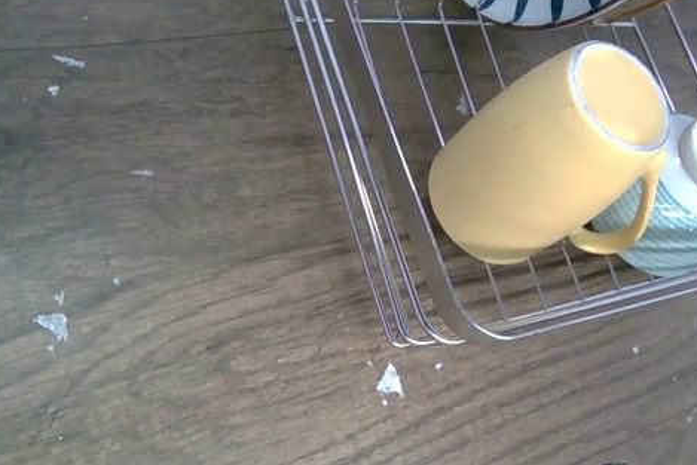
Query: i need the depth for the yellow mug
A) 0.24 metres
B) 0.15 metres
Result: A)
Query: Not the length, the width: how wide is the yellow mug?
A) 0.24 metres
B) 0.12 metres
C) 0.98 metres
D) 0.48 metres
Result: B)
